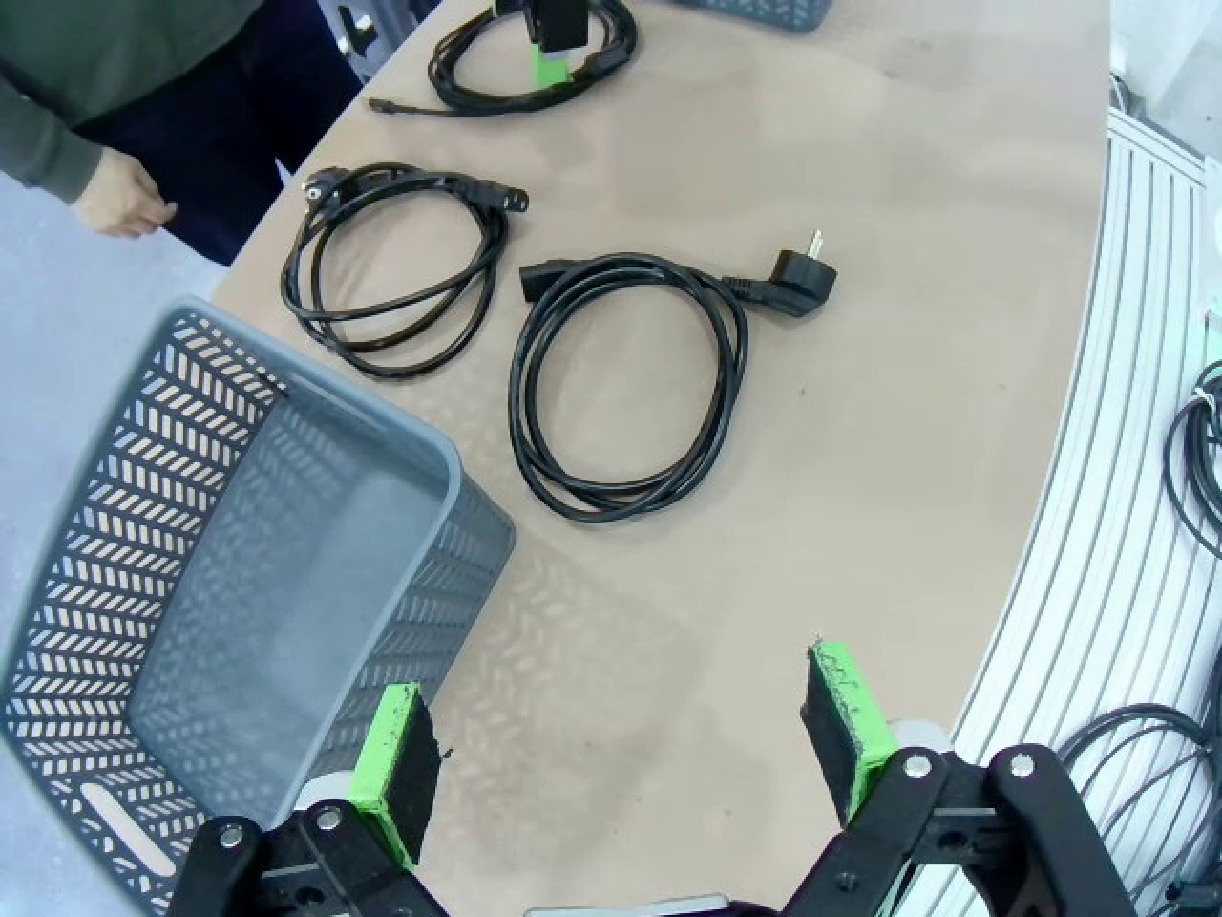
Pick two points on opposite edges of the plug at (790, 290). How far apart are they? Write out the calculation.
Real span ≈ 3.5 cm
Edge pixels: (776, 263), (803, 316)
Span in the image = √((803 − 776)² + (316 − 263)²) = 59 px
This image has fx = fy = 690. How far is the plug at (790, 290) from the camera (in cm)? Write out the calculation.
Distance from the camera = focal length × real span ÷ span in the image = 690 × 3.5 ÷ 59 = 40.9 cm
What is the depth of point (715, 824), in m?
0.344
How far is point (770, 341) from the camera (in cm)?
40.7
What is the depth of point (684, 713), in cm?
36.2
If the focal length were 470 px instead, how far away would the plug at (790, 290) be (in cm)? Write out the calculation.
Distance from the camera = focal length × real span ÷ span in the image = 470 × 3.5 ÷ 59 = 27.9 cm
